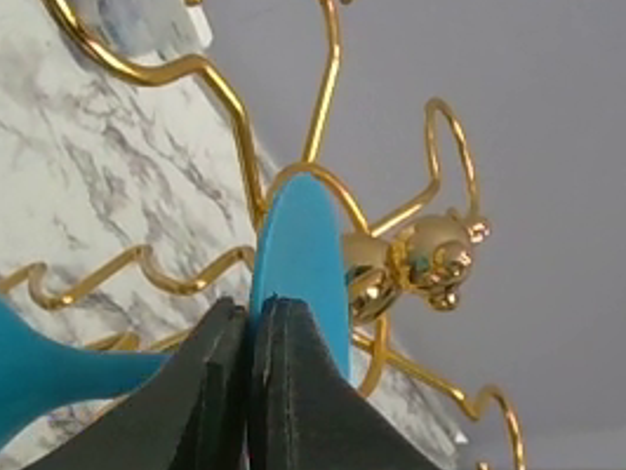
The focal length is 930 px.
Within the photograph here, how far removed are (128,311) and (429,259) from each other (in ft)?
1.429

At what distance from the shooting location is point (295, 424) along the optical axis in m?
0.092

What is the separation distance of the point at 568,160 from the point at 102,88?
41.4cm

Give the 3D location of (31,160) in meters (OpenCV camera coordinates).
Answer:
(-0.177, -0.047, 0.576)

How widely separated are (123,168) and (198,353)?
559mm

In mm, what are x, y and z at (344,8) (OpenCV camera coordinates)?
(25, -184, 740)

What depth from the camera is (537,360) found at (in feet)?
3.433

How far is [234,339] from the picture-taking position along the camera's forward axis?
0.122m

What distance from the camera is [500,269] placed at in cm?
94.3

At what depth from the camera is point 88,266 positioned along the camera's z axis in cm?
60.3

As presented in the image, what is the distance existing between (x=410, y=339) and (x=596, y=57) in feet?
1.400

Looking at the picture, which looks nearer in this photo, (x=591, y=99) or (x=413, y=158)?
(x=591, y=99)

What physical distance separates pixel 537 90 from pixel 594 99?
47mm

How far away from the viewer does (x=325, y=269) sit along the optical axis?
18.1 centimetres

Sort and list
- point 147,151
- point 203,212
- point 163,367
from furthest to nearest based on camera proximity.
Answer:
point 203,212 → point 147,151 → point 163,367

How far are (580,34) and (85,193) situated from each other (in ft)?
1.311

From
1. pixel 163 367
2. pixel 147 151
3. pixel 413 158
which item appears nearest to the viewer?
pixel 163 367

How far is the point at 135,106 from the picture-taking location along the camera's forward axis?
2.240 ft

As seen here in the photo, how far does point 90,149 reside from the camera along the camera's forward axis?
0.628 meters

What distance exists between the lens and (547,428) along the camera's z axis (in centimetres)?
114.7

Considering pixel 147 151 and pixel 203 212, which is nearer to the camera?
pixel 147 151

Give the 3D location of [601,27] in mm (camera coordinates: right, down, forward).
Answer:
(224, -162, 714)
